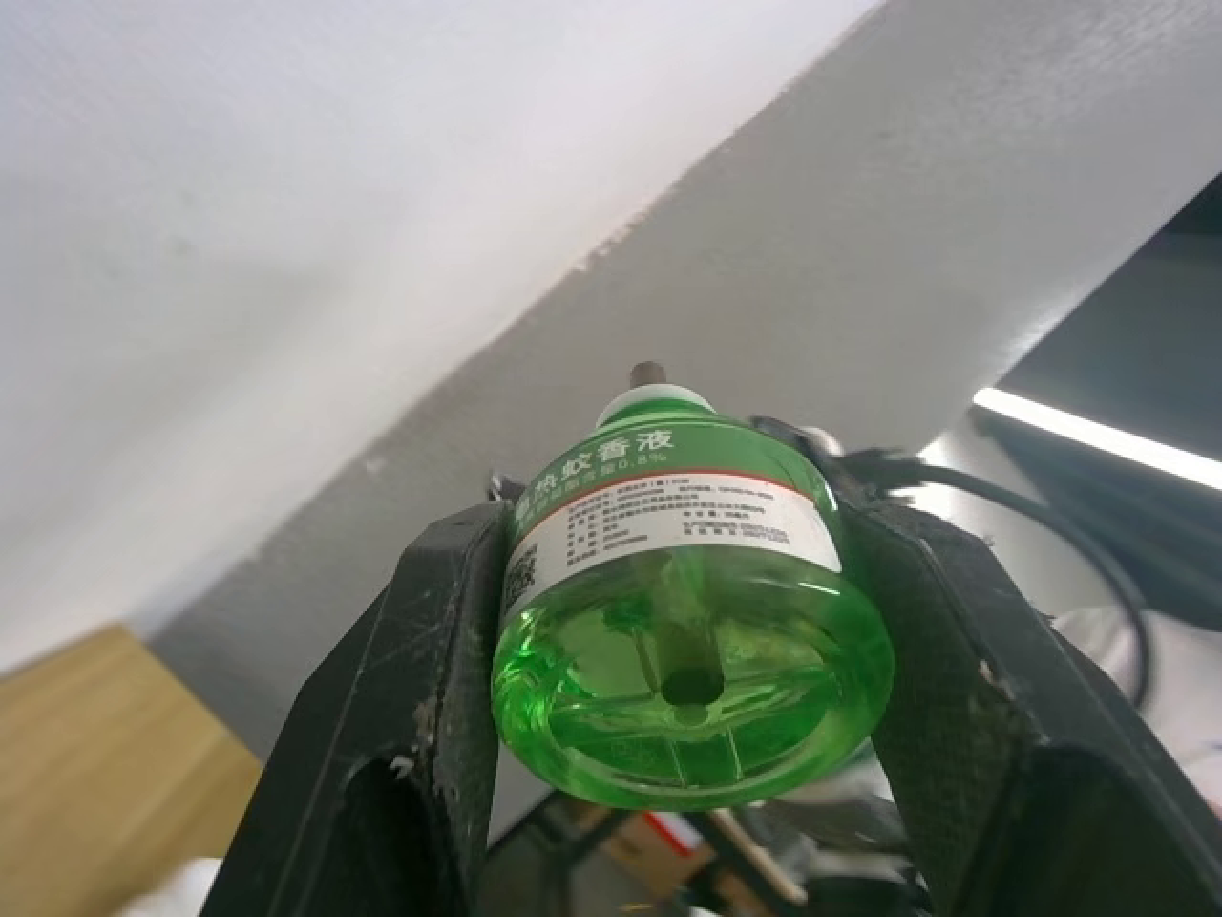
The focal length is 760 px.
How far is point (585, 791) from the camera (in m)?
0.085
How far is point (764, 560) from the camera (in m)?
0.070
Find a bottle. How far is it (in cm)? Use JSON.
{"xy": [678, 612], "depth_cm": 7.2}
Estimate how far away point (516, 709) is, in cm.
7.7
